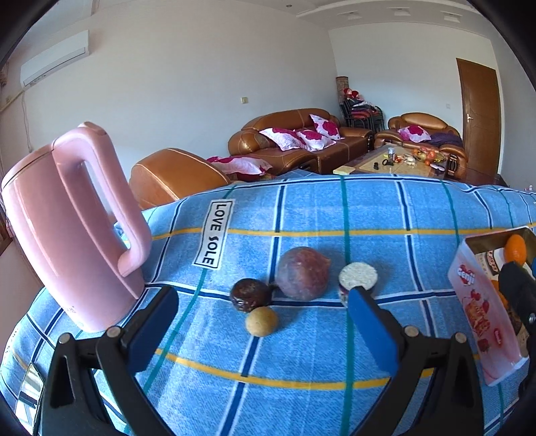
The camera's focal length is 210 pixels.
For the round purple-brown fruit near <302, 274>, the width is 4.5 cm.
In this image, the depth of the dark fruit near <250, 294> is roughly 17.6 cm.
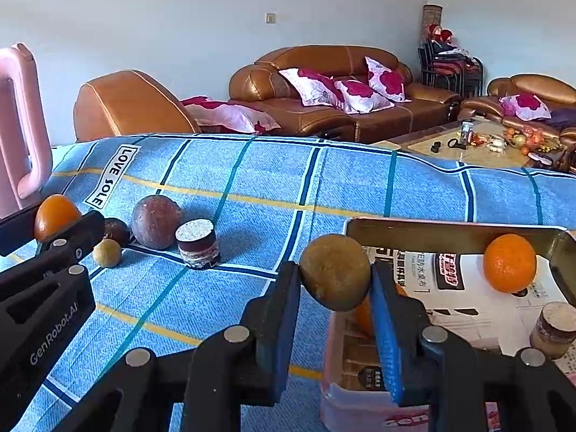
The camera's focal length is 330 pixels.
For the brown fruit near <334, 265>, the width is 2.4 cm.
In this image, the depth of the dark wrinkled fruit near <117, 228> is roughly 26.1 cm.
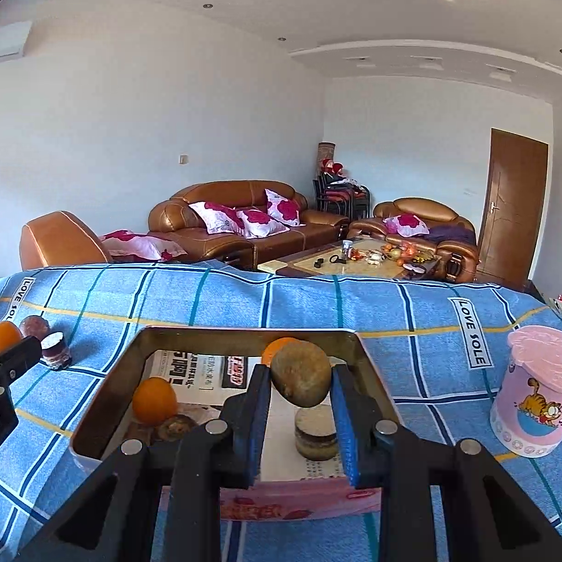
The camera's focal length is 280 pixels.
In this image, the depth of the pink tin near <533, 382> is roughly 14.7 cm.
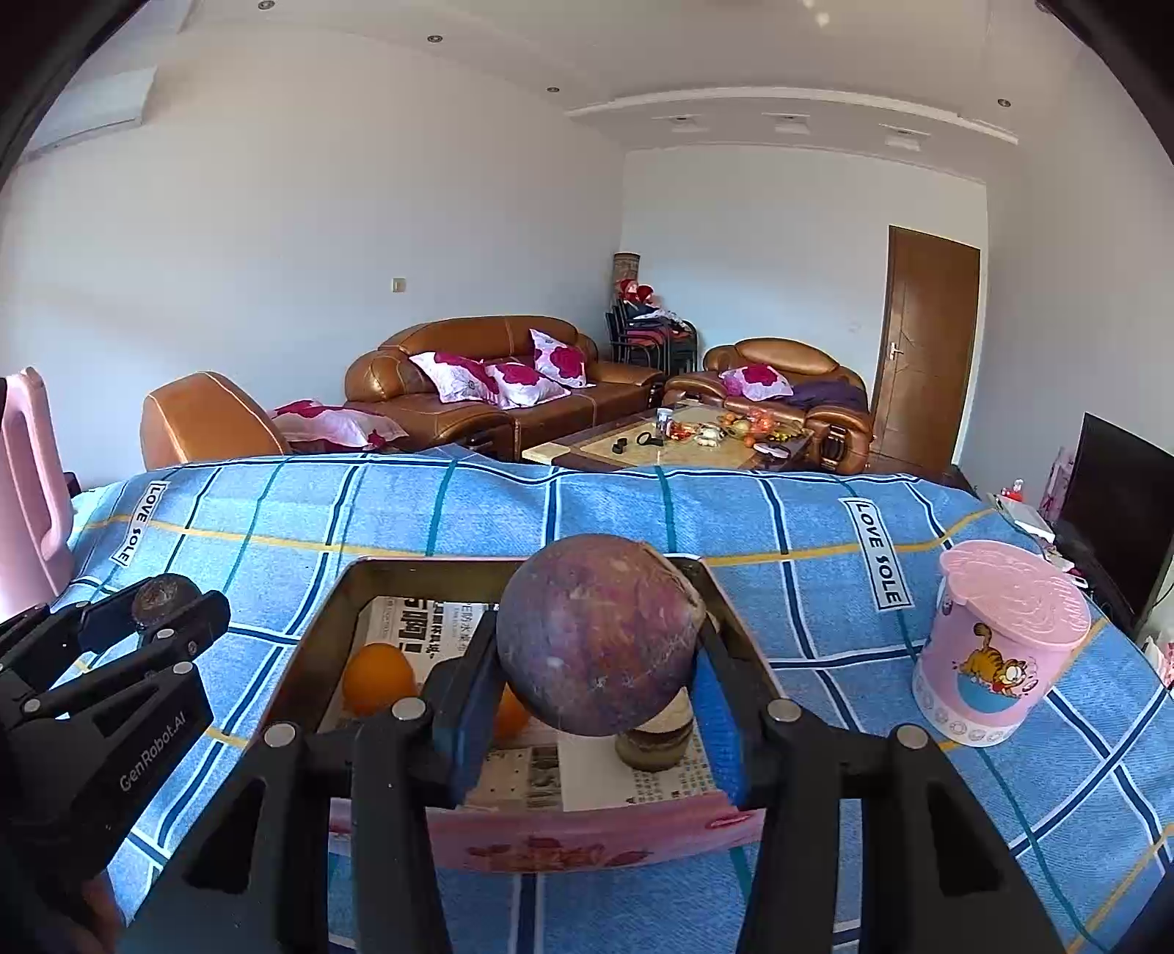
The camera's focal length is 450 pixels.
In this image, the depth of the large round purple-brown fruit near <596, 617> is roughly 9.3 cm.
